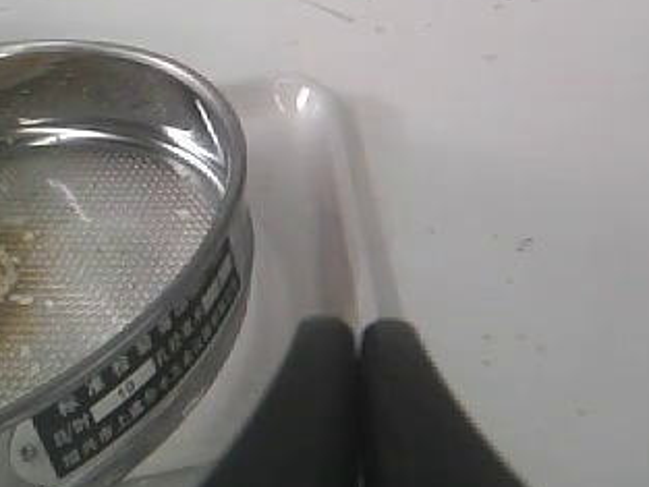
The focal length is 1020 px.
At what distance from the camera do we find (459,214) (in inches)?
14.48

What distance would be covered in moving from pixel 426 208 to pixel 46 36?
0.231 metres

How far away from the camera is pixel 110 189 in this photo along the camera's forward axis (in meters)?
0.385

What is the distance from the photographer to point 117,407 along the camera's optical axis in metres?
0.274

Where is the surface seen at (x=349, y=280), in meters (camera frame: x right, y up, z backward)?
(0.009, -0.013, -0.352)

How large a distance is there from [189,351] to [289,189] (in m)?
0.112

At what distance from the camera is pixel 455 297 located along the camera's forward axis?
34.0 cm

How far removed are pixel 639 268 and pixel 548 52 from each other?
130 millimetres

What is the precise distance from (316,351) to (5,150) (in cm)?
32.7

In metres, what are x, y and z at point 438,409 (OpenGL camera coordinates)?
(0.010, -0.015, -0.096)

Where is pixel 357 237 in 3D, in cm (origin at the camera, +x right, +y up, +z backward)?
(1.2, 0.2, -36.3)

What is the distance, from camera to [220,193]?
0.367 metres

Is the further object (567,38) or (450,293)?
(567,38)

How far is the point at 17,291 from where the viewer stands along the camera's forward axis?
348 millimetres

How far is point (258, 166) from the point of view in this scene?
1.314 ft

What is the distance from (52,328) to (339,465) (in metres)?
0.262

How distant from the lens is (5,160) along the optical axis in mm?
406

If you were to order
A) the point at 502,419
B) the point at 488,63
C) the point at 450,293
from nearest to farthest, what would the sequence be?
the point at 502,419, the point at 450,293, the point at 488,63

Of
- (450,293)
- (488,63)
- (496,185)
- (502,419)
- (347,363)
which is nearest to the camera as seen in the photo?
(347,363)

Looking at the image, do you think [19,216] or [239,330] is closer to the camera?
[239,330]

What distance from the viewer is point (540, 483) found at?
0.288 meters

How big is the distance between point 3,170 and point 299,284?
0.134 m

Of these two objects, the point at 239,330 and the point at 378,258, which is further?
the point at 378,258
